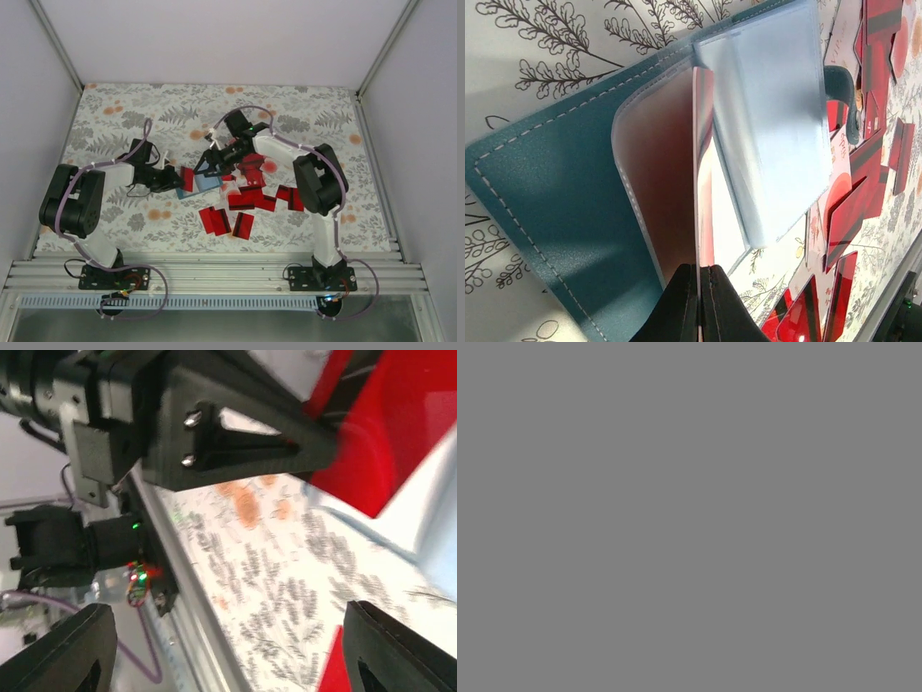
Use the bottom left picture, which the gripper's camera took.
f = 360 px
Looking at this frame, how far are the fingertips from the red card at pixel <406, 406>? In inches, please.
Roughly 4.1 inches.

